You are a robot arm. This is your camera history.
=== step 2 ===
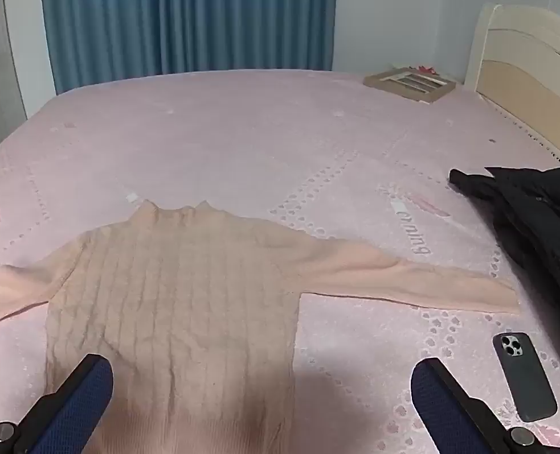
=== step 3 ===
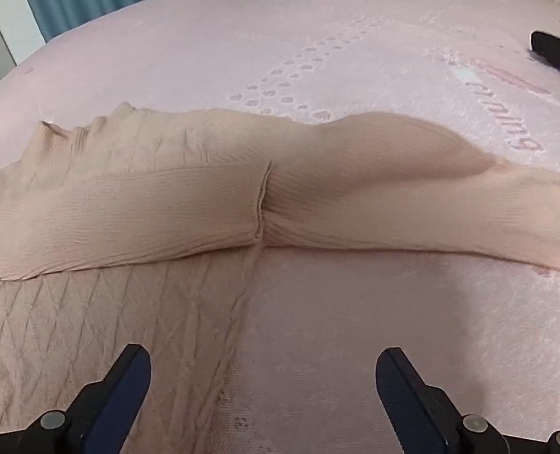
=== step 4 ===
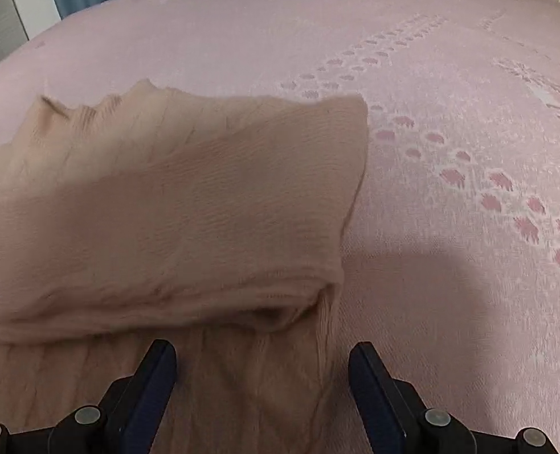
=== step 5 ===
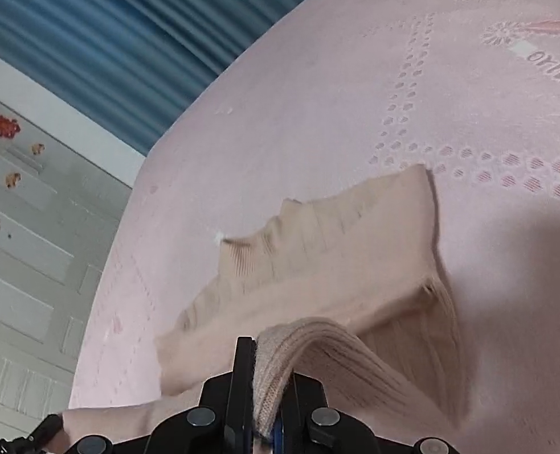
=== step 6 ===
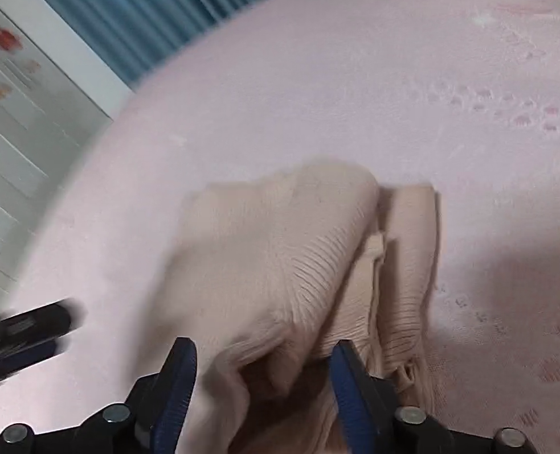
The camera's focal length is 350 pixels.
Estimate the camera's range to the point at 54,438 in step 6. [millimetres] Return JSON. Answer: {"answer_mm": 59}
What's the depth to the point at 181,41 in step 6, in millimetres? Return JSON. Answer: {"answer_mm": 2012}
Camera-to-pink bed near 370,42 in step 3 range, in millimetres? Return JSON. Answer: {"answer_mm": 421}
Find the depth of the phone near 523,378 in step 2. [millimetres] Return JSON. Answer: {"answer_mm": 372}
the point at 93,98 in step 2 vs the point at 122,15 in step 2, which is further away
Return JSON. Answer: {"answer": "point at 122,15 in step 2"}
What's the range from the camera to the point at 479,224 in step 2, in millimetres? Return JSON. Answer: {"answer_mm": 675}
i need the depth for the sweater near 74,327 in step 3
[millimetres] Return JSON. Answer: {"answer_mm": 177}
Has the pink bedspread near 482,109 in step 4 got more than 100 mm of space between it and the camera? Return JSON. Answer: {"answer": true}
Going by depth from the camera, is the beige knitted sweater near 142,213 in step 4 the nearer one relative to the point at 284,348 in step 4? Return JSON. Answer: {"answer": false}
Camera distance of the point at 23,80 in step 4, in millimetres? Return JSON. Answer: {"answer_mm": 475}
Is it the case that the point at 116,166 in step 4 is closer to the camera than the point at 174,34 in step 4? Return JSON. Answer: {"answer": true}
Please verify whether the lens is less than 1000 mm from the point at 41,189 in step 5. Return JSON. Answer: {"answer": false}
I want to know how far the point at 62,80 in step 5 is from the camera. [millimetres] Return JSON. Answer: {"answer_mm": 1886}
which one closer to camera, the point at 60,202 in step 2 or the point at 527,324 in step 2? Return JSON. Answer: {"answer": "point at 527,324 in step 2"}
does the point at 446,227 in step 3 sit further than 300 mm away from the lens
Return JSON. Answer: {"answer": false}
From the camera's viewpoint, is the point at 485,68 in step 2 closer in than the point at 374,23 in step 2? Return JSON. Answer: {"answer": true}
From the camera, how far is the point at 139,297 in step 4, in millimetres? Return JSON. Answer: {"answer_mm": 131}
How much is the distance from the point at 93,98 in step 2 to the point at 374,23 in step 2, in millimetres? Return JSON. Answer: {"answer_mm": 1798}
